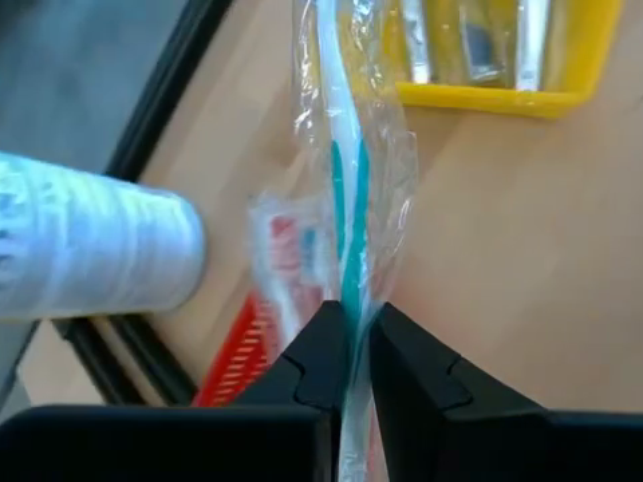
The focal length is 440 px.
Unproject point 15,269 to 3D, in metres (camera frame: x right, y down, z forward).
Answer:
(-0.165, 0.016, 0.228)

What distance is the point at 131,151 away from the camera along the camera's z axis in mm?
395

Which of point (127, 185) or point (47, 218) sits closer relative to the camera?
point (47, 218)

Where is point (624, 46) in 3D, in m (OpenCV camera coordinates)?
(0.161, -0.104, 0.232)

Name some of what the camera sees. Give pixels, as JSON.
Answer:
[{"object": "teal handle", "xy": [342, 174]}]

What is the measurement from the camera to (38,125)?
79.46 inches

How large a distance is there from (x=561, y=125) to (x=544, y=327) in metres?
0.113

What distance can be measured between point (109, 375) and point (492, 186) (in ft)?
1.178

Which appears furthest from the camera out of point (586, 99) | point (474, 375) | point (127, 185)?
point (127, 185)

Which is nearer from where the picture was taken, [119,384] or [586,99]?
[586,99]

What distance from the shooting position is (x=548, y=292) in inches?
9.39

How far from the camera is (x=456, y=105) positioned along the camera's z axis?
258mm

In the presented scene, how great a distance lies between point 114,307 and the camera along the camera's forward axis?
0.995ft

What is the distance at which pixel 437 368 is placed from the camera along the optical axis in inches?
2.77

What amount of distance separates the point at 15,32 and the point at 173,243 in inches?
102.80

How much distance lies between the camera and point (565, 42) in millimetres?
241

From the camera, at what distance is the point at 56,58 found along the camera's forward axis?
6.520 feet

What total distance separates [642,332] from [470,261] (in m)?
0.089
